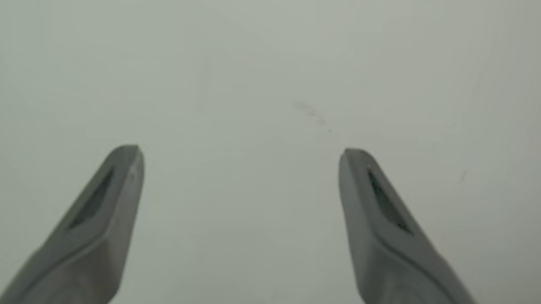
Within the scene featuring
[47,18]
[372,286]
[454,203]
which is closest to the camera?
[372,286]

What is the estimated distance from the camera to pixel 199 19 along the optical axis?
0.47 metres

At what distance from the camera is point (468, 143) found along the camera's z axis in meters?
0.52

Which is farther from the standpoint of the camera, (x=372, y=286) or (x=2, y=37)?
(x=2, y=37)

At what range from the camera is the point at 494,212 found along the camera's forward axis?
0.55 meters

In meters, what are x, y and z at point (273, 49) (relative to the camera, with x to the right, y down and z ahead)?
(0.002, -0.099, 0.480)

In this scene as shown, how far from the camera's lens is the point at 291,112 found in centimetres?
50.1

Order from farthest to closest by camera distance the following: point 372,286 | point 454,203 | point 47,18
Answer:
point 454,203 > point 47,18 > point 372,286

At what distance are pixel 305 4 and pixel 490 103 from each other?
8.39 inches

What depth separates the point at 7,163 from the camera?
1.654 ft

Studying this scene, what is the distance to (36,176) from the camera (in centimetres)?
51.0

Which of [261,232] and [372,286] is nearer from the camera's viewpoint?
[372,286]

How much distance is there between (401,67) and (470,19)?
0.256ft

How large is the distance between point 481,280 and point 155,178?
0.38 metres

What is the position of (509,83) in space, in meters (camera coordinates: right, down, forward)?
(0.238, -0.069, 0.502)

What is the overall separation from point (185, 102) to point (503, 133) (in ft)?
1.07

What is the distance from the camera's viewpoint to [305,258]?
558 millimetres

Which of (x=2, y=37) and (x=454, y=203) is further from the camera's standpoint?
(x=454, y=203)

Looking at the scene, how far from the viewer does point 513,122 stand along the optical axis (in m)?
0.52

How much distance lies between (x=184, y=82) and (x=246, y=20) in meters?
0.09

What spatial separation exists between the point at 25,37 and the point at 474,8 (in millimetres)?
431

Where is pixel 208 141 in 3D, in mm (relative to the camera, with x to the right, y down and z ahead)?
(-65, -11, 507)

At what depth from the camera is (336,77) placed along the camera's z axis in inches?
19.36
